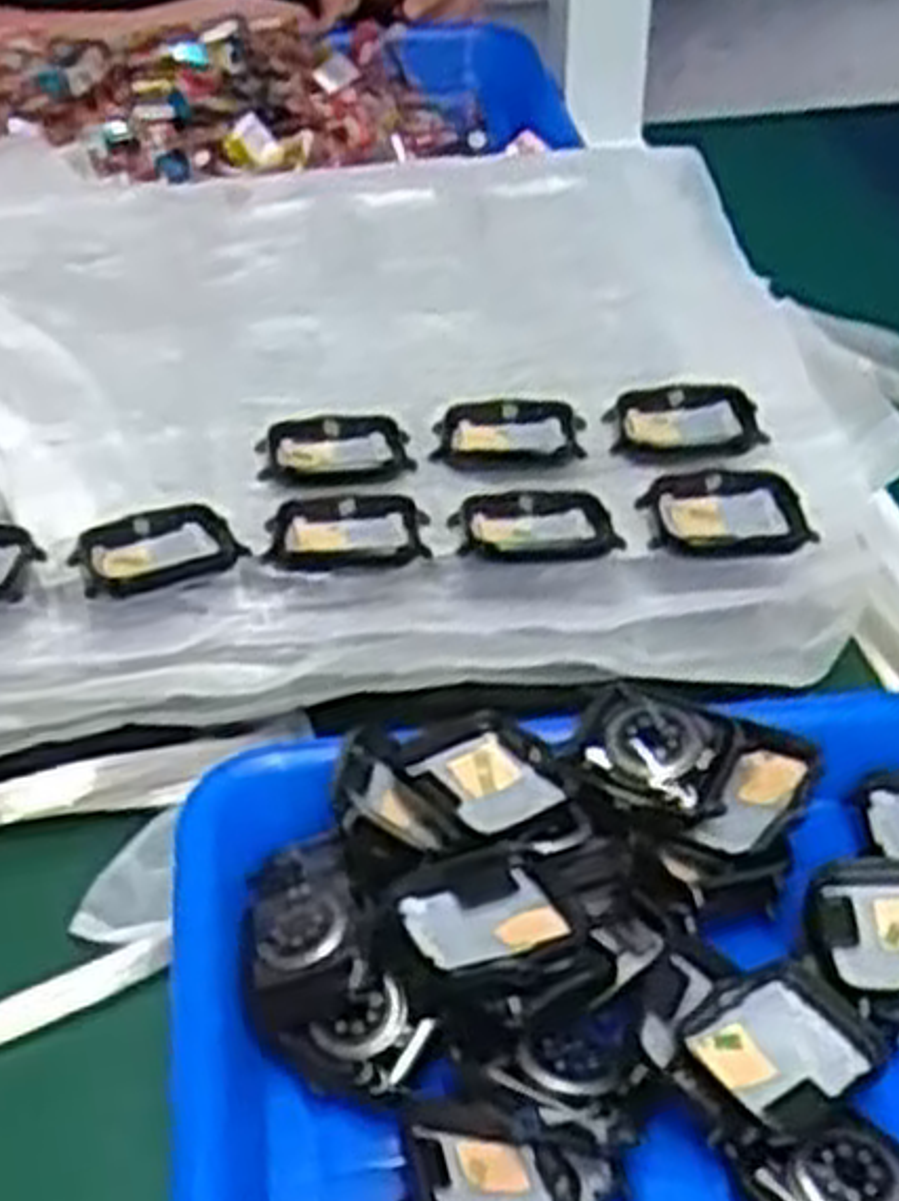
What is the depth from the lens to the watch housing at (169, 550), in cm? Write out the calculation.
Edge pixels: (70, 564), (229, 525)
True size parallel to the image plane ≈ 4.8 cm
Apparent size = √((229 - 70)² + (564 - 525)²) = 164 px
Focal length ≈ 1670 px
Distance from the camera = focal length · true size / apparent size = 1670 · 4.8 / 164 = 48.9 cm
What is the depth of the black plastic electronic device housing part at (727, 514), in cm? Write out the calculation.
Edge pixels: (640, 508), (801, 500)
True size parallel to the image plane ≈ 4.8 cm
Apparent size = √((801 - 640)² + (508 - 500)²) = 161 px
Distance from the camera = focal length · true size / apparent size = 1670 · 4.8 / 161 = 49.8 cm
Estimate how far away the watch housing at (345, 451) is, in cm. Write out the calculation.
Edge pixels: (259, 453), (407, 442)
True size parallel to the image plane ≈ 4.7 cm
Apparent size = √((407 - 259)² + (453 - 442)²) = 148 px
Distance from the camera = focal length · true size / apparent size = 1670 · 4.7 / 148 = 53.0 cm
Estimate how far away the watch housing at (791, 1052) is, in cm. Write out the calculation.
Edge pixels: (710, 1116), (832, 995)
True size parallel to the image plane ≈ 4.0 cm
Apparent size = √((832 - 710)² + (1116 - 995)²) = 172 px
Distance from the camera = focal length · true size / apparent size = 1670 · 4.0 / 172 = 38.8 cm
